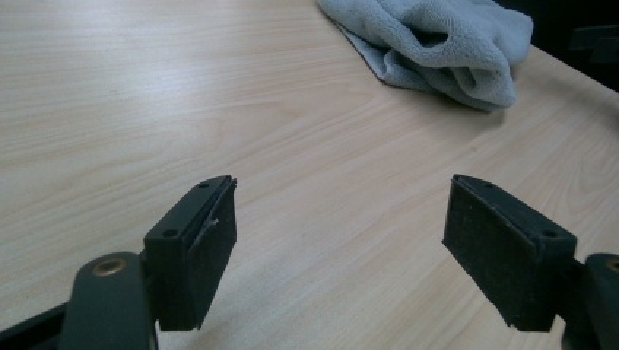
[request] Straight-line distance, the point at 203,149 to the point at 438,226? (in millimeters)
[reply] 156
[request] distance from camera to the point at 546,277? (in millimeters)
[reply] 68
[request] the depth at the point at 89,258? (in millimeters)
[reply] 136
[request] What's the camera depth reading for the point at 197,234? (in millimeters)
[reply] 72
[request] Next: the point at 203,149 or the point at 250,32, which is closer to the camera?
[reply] point at 203,149
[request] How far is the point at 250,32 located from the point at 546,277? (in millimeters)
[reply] 297
